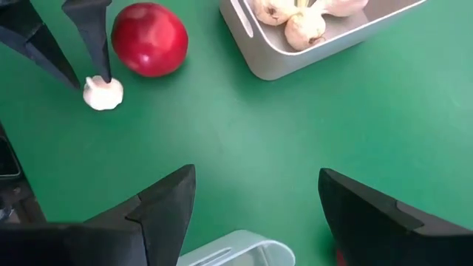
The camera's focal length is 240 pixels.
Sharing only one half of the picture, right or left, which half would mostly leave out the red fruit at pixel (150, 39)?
right
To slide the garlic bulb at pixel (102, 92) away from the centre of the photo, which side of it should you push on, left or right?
right
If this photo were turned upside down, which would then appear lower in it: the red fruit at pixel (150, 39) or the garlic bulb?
the red fruit
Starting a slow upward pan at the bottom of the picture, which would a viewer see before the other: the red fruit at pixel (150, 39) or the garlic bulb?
the garlic bulb
